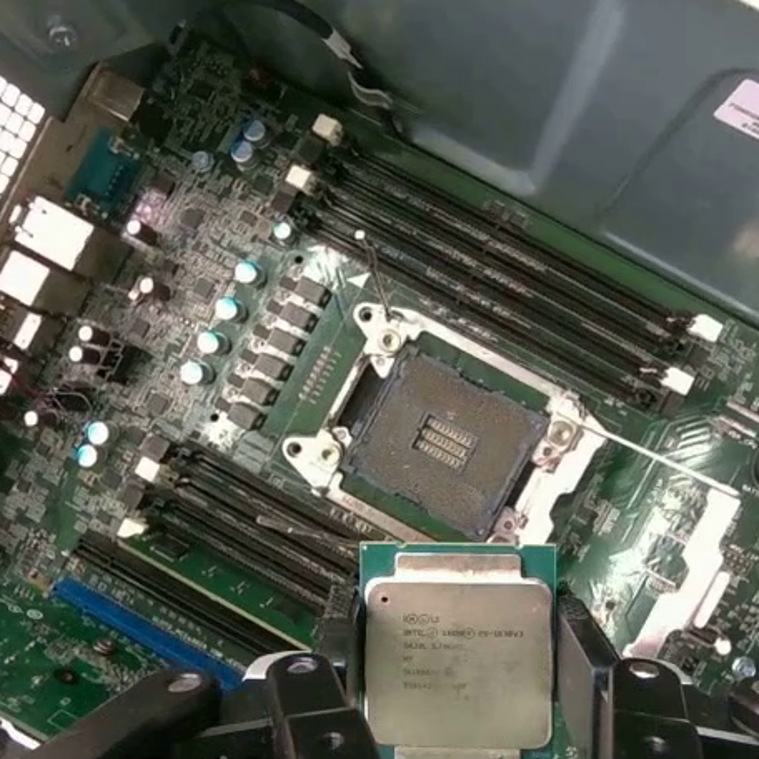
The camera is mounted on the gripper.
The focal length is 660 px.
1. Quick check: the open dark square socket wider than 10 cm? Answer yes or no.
No
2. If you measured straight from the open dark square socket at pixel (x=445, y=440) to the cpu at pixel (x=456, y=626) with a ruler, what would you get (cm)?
Approximately 9.9 cm.
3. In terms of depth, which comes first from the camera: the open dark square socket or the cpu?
Pretty sure it's the cpu.
